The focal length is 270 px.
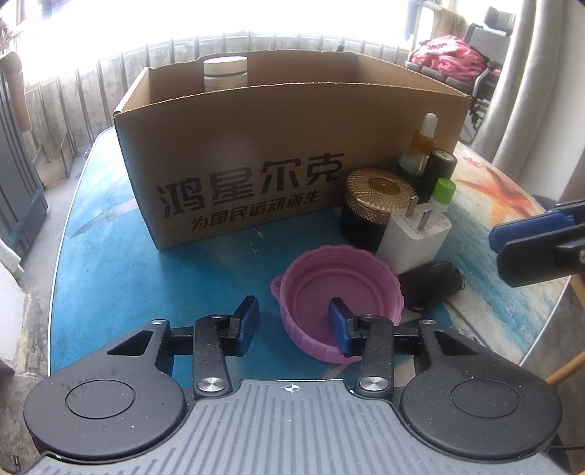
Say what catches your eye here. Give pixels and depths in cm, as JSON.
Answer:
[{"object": "white plug adapter", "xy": [413, 238], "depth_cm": 15.1}, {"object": "gold-topped jar", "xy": [376, 204], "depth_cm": 17.6}, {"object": "dropper bottle", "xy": [419, 146], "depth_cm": 19.2}, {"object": "table", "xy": [102, 256], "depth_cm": 18.8}, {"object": "cardboard box", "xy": [255, 152], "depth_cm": 16.7}, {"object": "dark tube", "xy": [440, 171], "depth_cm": 17.3}]

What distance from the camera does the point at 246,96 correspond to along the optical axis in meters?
0.136

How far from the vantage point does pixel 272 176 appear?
0.186m

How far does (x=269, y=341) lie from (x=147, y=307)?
0.288ft

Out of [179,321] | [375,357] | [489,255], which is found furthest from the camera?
[489,255]

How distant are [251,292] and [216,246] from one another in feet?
0.157

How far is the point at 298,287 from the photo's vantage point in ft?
0.531

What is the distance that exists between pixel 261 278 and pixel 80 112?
1.763 metres

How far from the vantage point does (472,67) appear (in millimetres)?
857

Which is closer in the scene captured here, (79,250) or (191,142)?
(191,142)

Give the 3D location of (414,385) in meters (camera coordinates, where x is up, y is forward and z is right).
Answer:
(-0.038, 0.060, 0.031)

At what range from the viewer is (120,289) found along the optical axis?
0.173 m

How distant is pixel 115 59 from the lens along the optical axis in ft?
3.362

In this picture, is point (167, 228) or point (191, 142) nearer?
point (191, 142)

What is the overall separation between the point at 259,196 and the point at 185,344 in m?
0.125

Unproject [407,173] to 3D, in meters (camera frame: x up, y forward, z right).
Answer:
(0.054, 0.202, 0.090)

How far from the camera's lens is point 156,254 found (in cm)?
19.2

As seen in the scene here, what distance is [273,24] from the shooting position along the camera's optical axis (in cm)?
120.4
